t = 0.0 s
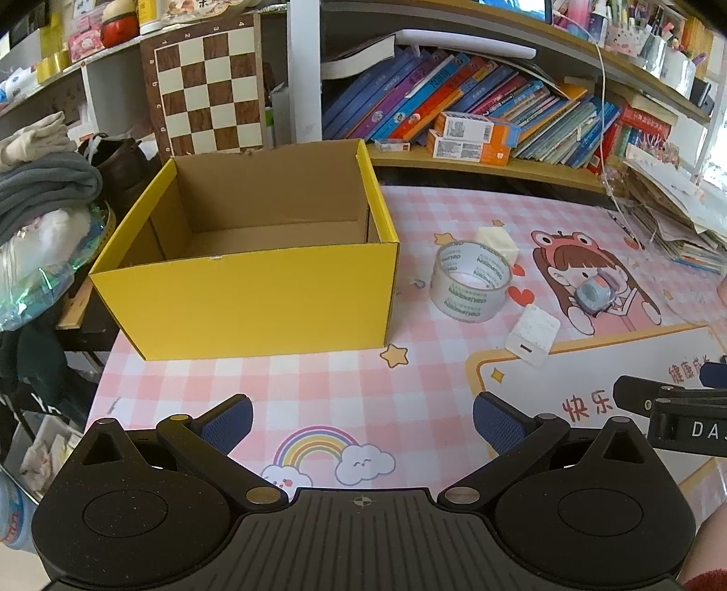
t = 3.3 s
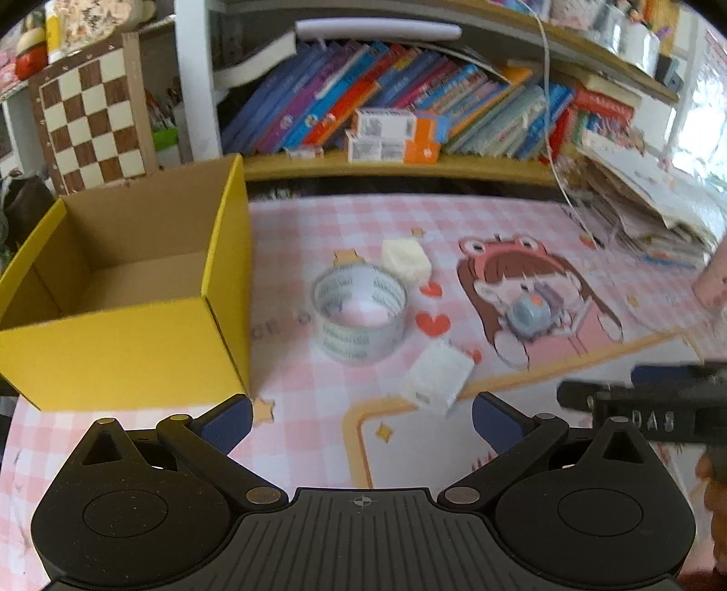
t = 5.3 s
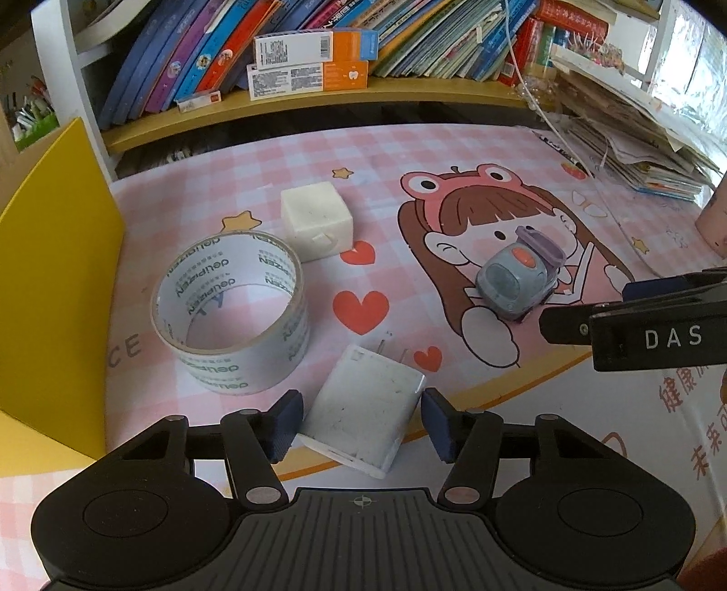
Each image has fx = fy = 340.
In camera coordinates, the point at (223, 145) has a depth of 15.6 in.
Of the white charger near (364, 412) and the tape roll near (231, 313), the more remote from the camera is the tape roll.
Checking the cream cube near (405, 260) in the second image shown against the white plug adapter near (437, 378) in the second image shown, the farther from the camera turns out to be the cream cube.
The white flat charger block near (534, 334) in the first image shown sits 11.5 in from the camera.
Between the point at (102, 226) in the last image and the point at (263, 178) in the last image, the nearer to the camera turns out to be the point at (102, 226) in the last image.
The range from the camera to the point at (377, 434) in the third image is 5.4 in.
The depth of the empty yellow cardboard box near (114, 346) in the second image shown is 6.9 in.
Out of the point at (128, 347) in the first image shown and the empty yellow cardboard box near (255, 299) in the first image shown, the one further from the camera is the point at (128, 347) in the first image shown.
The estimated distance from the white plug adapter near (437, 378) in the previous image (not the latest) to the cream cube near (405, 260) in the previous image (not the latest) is 5.4 in.
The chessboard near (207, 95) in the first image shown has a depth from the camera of 12.2 in.
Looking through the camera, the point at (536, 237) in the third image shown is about 7.6 in away.
